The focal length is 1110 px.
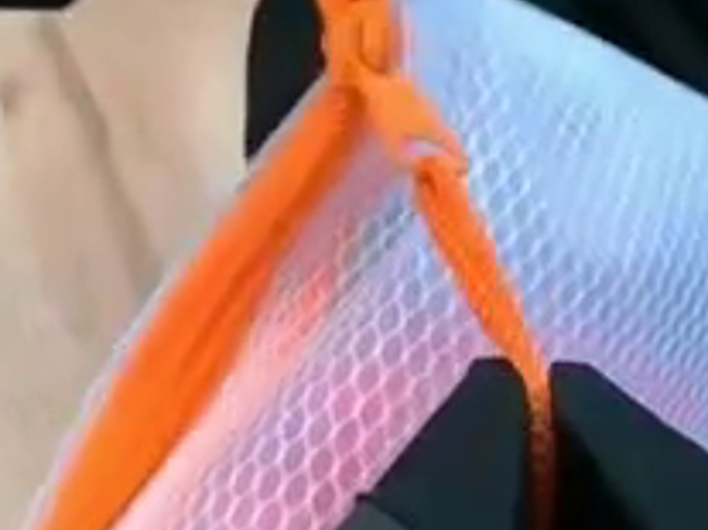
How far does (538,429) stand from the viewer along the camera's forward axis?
0.298ft

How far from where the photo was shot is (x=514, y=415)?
0.291 feet

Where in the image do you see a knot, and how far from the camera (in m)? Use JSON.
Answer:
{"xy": [395, 97], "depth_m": 0.152}

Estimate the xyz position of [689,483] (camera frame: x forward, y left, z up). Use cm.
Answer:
(7.5, -2.3, -1.5)

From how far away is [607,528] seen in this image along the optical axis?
0.079 m

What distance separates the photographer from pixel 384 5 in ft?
0.530

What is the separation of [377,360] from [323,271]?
0.015 metres

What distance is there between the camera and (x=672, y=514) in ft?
0.232

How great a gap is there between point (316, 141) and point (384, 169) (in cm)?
1.0

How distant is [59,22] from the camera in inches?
17.47

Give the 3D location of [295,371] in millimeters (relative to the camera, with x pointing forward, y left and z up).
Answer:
(140, 7, -13)

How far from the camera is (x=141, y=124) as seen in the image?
0.399 metres

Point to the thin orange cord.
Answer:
[490, 295]

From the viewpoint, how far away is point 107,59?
425mm
